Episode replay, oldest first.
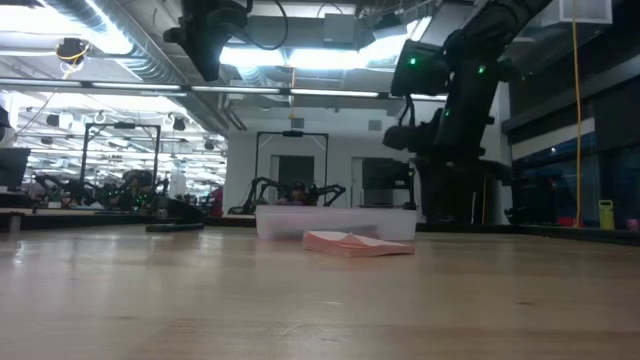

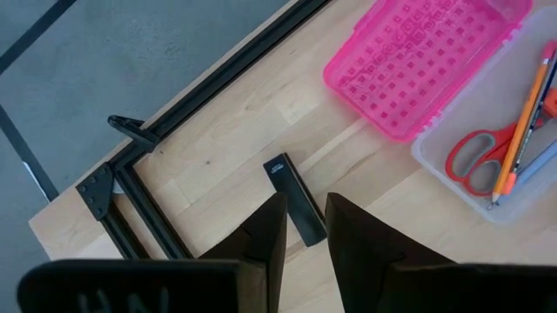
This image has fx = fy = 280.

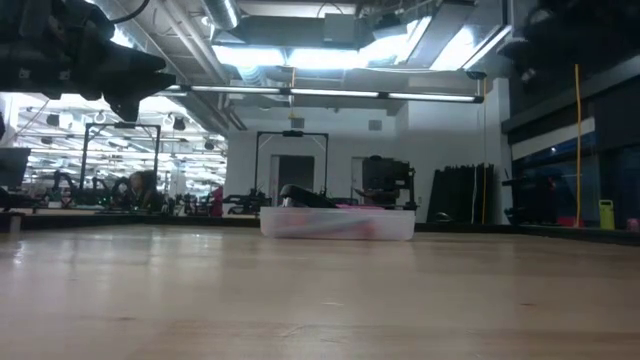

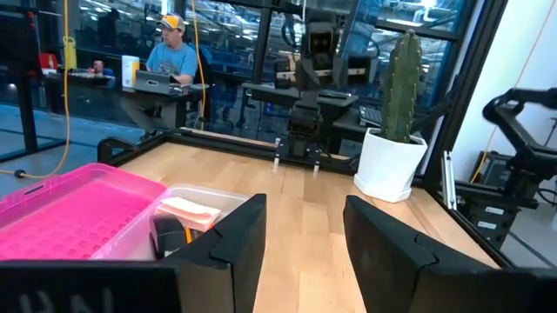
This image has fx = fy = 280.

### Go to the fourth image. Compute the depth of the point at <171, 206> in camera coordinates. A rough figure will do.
452 mm

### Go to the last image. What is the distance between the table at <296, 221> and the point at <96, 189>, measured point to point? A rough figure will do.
354 mm

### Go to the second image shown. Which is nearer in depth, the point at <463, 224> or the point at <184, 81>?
The point at <463, 224>

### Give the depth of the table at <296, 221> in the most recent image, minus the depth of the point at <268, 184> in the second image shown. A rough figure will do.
125 mm

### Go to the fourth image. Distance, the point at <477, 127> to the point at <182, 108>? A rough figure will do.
3211 mm

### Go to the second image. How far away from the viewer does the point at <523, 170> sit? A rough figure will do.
335 mm

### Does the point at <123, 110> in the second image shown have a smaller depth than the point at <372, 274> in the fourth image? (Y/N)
N

